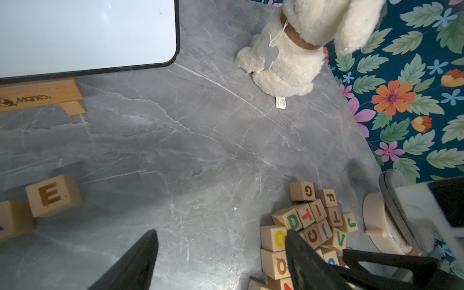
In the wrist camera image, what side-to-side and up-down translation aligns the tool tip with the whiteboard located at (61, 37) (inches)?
left 6.3 inches and up 4.2 inches
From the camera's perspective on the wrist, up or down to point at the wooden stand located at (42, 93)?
up
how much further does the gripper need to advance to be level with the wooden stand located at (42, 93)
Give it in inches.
approx. 4.1 inches
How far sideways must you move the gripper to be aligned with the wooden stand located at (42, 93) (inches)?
left 7.1 inches
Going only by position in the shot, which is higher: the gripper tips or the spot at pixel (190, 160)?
the spot at pixel (190, 160)
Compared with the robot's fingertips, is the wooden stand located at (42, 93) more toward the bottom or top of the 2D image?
top
